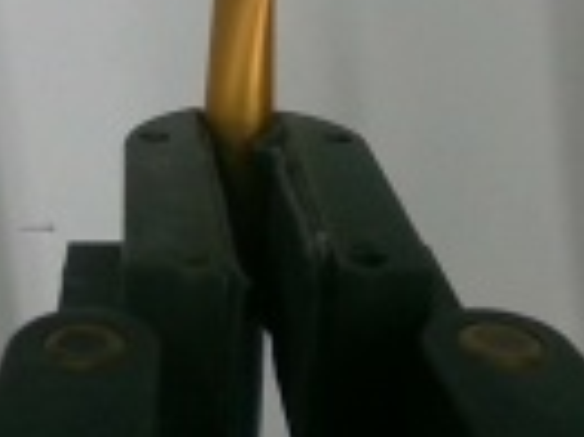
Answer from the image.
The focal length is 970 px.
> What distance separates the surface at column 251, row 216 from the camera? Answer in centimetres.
9.1 cm or so.
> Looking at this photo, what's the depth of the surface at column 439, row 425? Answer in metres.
About 0.066 m from the camera.
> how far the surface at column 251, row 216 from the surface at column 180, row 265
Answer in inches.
Around 0.9 in, point to point.
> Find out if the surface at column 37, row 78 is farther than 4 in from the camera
yes
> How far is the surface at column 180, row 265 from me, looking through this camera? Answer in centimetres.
It's 6.8 cm away.
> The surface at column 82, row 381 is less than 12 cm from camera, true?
yes
